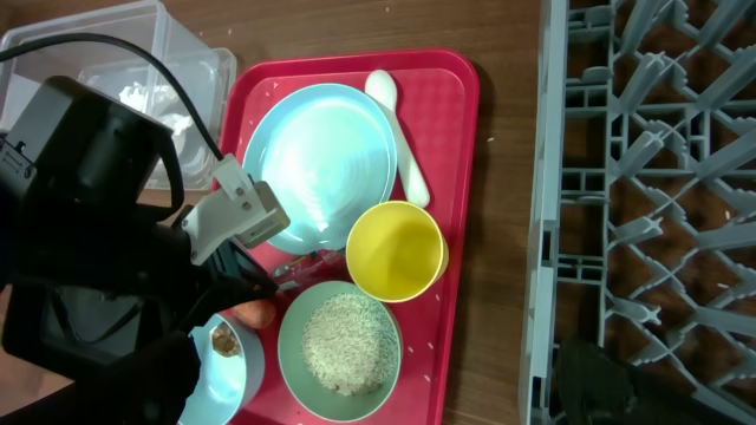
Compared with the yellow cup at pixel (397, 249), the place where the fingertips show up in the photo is lower.
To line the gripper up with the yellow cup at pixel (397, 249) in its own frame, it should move 2 cm right and 11 cm down.
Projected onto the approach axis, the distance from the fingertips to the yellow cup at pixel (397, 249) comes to 24 cm.
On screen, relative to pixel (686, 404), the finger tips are higher.
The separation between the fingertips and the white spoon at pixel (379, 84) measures 34 cm.
